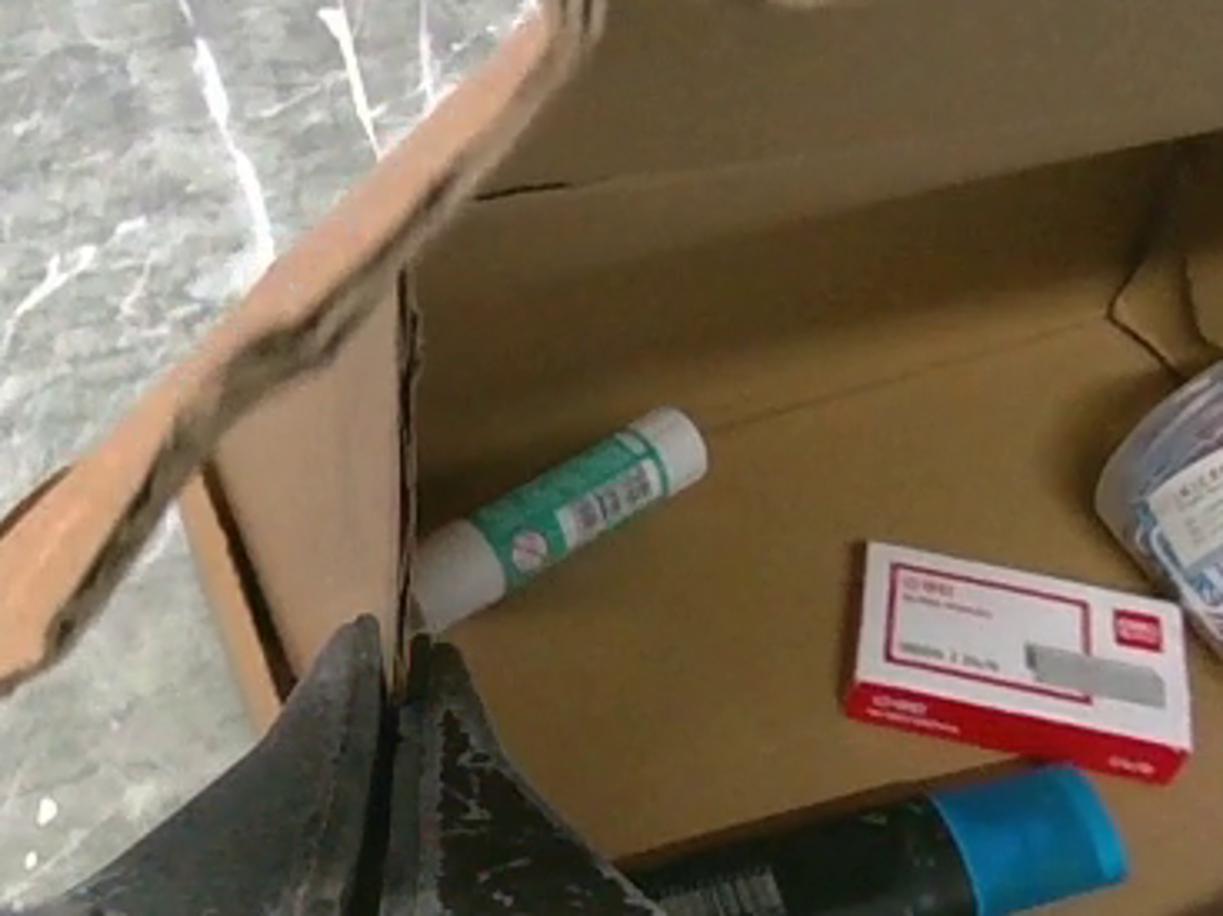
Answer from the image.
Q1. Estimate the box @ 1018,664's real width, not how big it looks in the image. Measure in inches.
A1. 1.5

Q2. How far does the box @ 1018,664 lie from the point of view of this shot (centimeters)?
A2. 30.4

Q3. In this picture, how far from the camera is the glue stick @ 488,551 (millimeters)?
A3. 310

